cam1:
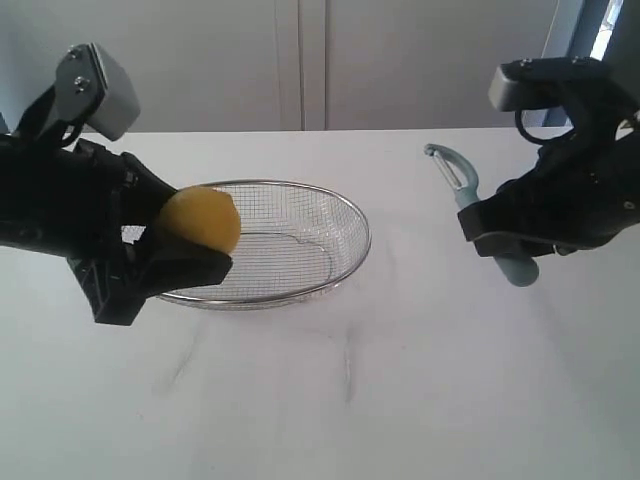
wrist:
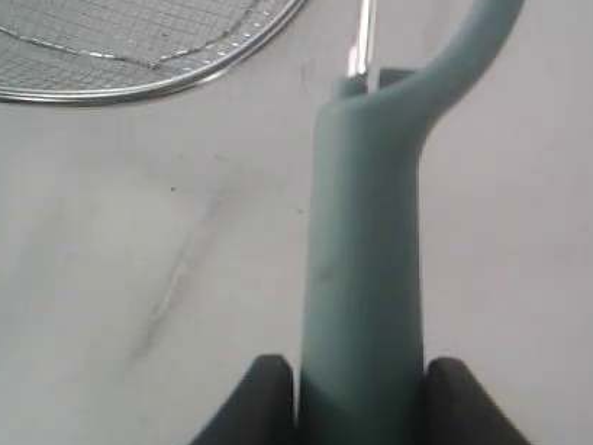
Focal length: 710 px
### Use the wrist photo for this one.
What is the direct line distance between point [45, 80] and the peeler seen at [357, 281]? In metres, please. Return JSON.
{"estimate_m": 0.29}

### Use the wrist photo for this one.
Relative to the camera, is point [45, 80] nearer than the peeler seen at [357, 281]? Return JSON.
{"estimate": false}

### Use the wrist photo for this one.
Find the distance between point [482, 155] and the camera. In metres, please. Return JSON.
{"estimate_m": 0.31}

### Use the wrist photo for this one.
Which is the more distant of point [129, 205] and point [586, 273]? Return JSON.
{"estimate": "point [129, 205]"}

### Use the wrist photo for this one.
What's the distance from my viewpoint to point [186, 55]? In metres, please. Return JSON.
{"estimate_m": 0.34}

